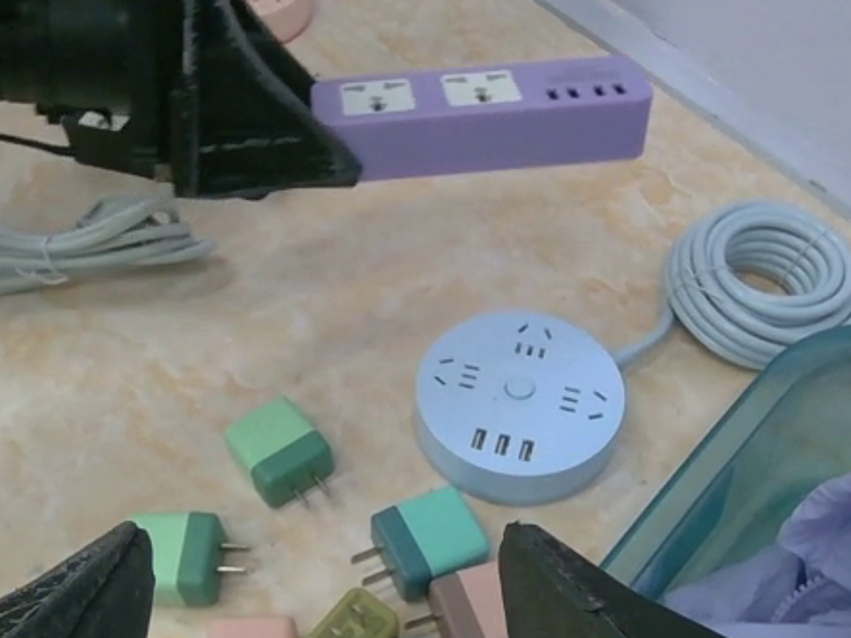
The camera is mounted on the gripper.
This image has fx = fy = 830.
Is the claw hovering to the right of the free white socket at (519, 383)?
No.
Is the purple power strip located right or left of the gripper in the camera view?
right
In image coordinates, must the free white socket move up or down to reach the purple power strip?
up
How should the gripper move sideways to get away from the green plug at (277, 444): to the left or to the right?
right
